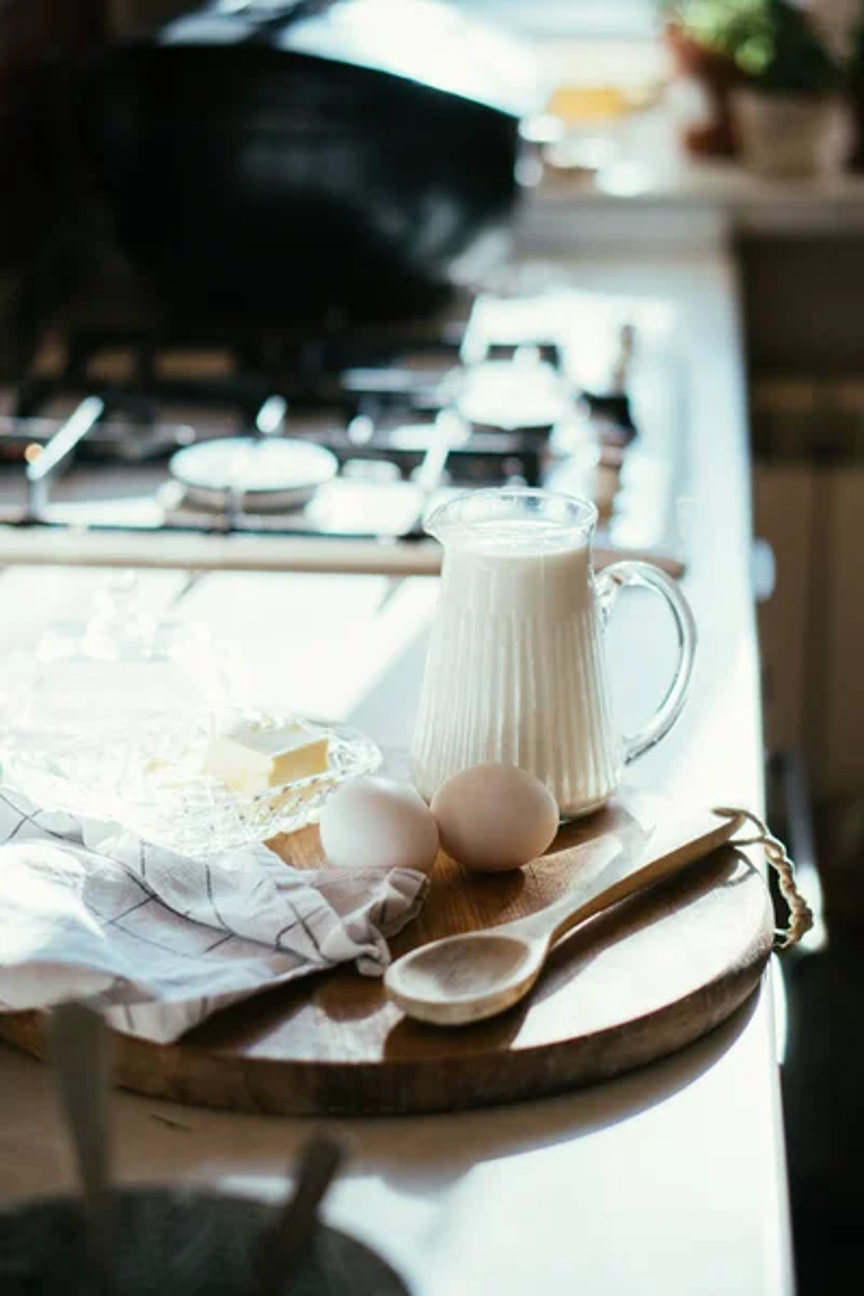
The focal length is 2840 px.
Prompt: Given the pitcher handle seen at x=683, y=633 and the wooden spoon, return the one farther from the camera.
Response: The pitcher handle

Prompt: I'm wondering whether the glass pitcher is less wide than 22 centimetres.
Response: Yes

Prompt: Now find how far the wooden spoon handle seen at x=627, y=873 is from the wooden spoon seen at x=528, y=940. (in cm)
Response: 8 centimetres

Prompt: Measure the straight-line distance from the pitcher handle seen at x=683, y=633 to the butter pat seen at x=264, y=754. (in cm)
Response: 22 centimetres

